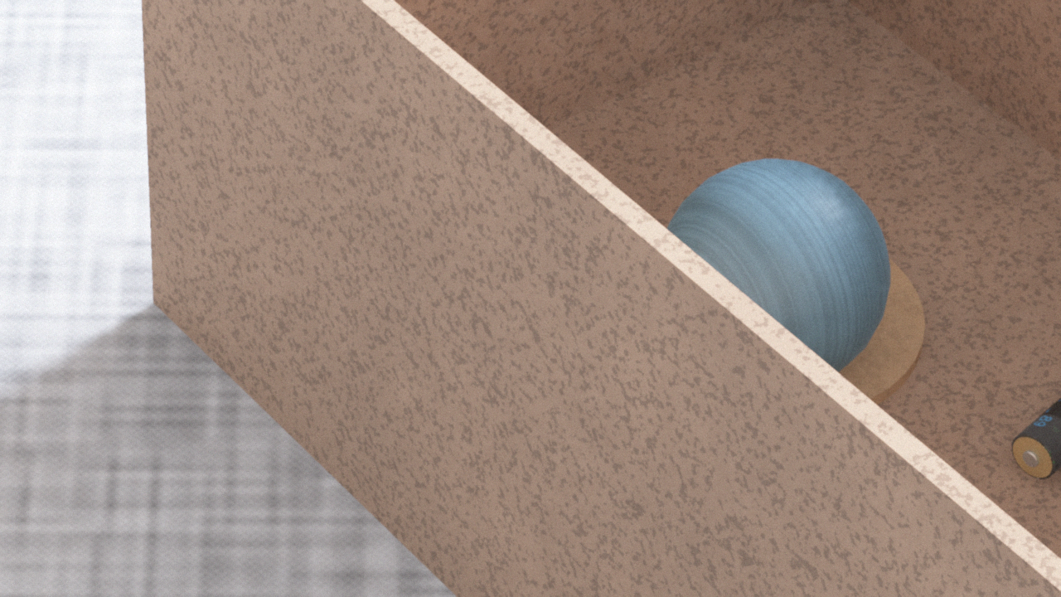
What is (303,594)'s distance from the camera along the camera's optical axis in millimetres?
1041

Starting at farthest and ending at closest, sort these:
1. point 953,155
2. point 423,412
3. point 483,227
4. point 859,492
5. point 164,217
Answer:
point 953,155, point 164,217, point 423,412, point 483,227, point 859,492

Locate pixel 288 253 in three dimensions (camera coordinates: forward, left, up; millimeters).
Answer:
(1042, 64, 12)

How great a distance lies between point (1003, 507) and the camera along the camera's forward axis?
107.0 centimetres

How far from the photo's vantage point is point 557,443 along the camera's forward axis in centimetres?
96.4

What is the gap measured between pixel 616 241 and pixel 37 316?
26.9 centimetres

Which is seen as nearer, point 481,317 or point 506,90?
point 481,317

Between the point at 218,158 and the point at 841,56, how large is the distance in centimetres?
24.5

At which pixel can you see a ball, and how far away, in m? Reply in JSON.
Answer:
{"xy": [794, 250], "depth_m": 1.053}

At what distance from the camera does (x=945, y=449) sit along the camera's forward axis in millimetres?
1086

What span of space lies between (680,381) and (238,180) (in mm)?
190

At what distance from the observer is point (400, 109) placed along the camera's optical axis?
0.961 meters

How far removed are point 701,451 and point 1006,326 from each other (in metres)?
0.238

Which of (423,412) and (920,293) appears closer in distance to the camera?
(423,412)

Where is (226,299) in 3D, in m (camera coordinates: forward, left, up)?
(1.084, 0.083, 0.000)

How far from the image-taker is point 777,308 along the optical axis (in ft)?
3.456

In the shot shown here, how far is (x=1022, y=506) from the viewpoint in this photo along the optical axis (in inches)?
42.15

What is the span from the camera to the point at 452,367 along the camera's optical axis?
993mm
